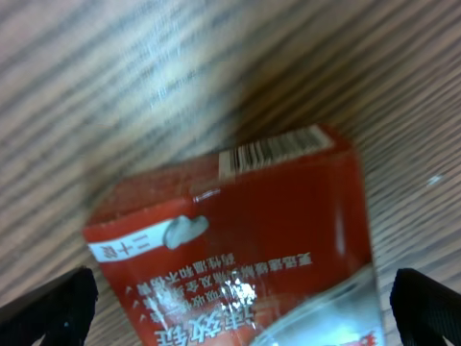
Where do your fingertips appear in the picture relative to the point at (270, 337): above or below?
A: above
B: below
A

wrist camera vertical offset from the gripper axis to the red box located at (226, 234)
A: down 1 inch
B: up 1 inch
B

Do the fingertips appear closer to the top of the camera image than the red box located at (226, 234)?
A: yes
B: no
B

